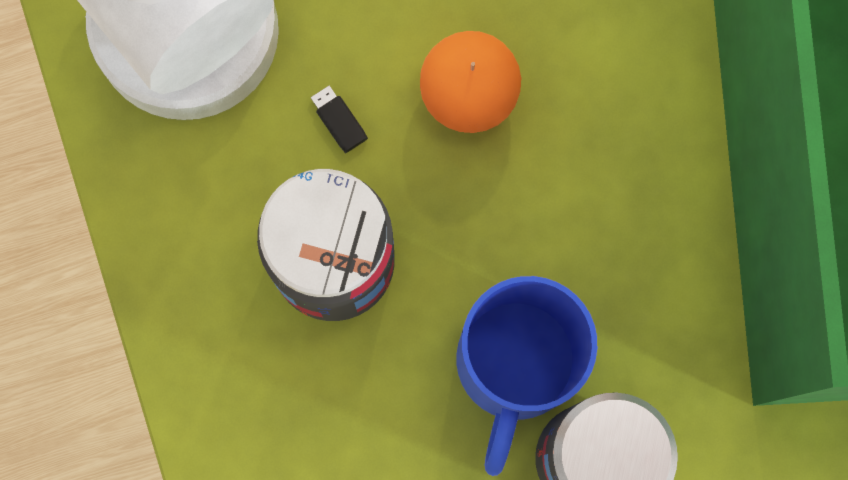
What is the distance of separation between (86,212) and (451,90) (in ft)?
0.799

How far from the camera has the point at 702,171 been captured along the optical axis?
0.902m

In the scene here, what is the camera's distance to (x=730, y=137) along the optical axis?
89.7 cm

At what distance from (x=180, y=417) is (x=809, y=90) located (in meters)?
0.419

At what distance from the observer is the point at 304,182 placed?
0.787 meters

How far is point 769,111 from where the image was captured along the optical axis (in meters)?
0.801

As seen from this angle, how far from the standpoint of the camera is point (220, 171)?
0.900 metres

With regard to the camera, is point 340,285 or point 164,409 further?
point 164,409

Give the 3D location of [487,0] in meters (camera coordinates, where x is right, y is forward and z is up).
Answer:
(0.041, 0.921, 0.155)

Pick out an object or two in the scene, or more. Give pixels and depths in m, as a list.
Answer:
- plug (339,119): 0.899 m

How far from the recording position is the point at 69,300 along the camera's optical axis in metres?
1.525

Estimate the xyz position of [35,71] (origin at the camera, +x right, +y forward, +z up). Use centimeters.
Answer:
(-42.8, 156.8, 18.6)

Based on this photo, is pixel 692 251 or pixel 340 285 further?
pixel 692 251

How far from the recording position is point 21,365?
4.964 feet

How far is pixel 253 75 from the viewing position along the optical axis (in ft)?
2.896

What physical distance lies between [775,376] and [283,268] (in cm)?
29.0

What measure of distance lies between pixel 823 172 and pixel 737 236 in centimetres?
16.8
